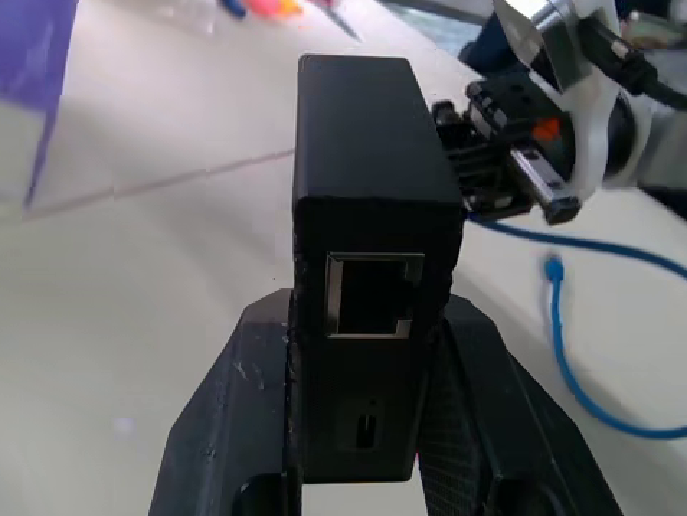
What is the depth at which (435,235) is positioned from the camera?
7.1 cm

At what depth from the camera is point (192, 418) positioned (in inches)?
2.67

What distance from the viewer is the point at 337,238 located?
7.0 cm

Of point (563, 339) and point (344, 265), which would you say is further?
point (563, 339)

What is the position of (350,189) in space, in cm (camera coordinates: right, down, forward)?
(0.1, -0.8, 7.0)

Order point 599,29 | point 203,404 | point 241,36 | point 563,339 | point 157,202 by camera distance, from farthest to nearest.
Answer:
1. point 241,36
2. point 563,339
3. point 157,202
4. point 599,29
5. point 203,404

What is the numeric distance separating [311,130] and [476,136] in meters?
0.203

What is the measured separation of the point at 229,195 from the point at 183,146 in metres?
0.042

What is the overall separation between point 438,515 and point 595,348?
0.320m

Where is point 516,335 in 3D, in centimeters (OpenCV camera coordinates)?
(9.6, 4.3, 32.6)

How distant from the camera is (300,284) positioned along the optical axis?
0.073 meters

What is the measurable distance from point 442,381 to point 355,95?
46mm

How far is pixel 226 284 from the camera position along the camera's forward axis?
246 millimetres

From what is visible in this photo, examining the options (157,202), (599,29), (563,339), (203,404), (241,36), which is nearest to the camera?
(203,404)

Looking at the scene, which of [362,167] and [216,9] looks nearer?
[362,167]

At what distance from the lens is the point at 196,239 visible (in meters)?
0.258

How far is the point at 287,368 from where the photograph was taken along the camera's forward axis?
0.241 feet

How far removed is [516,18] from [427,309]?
194 mm

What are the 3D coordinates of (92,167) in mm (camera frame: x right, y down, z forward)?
(-116, -42, 257)

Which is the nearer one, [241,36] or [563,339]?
[563,339]

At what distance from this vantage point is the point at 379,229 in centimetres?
7.0

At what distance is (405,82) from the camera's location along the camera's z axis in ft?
0.318

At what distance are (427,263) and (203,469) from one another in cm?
3.6
